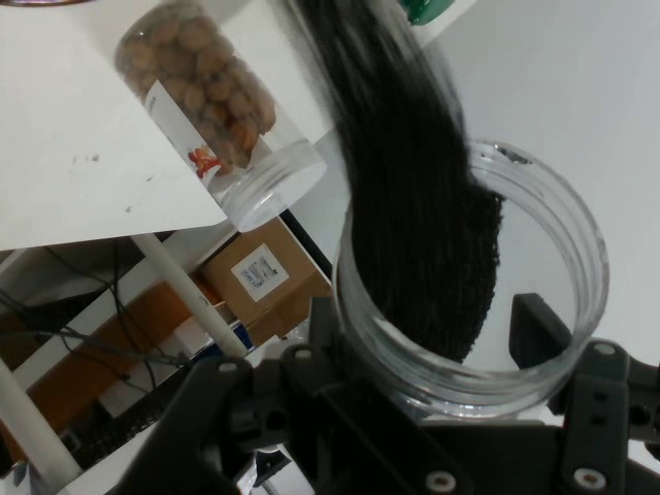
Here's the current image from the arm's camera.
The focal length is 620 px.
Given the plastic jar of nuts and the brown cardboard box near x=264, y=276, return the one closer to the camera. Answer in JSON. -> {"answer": "plastic jar of nuts"}
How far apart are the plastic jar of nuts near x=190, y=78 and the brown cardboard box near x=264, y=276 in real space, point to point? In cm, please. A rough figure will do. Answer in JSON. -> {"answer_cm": 105}
